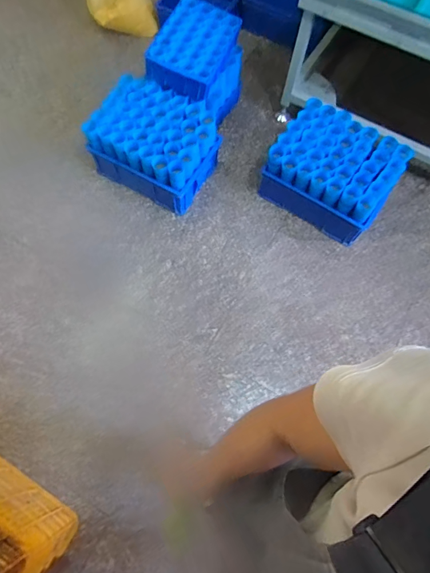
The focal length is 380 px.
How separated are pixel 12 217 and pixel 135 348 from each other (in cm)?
81.0

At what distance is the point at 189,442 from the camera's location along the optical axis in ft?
4.23

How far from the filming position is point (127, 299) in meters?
1.42

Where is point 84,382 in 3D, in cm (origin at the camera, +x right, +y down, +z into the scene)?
(-46.4, 33.6, 134.8)

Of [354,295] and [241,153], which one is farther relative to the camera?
[241,153]

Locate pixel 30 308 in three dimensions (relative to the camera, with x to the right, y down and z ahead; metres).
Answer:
(-0.702, 0.081, 1.419)

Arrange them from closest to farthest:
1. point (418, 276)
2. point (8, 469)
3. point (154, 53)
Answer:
point (8, 469), point (154, 53), point (418, 276)

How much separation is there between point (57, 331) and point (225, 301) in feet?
2.09

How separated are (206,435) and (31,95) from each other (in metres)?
1.81

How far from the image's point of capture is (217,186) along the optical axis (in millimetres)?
1613

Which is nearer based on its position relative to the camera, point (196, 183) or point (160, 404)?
point (160, 404)

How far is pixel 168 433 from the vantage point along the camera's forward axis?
1309mm

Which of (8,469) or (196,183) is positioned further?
(196,183)

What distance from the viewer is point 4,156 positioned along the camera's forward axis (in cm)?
175.8

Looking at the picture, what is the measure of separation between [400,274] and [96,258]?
3.982 feet

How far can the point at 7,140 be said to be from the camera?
1.78 meters

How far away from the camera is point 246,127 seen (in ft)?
5.73

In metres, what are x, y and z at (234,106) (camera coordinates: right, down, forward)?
(0.089, -0.863, 1.758)

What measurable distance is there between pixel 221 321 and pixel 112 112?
0.94 metres

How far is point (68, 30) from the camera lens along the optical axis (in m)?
1.97

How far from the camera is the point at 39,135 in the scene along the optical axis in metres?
1.76

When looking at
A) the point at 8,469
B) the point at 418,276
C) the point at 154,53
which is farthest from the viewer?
the point at 418,276

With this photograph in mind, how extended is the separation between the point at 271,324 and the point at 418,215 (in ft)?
2.67
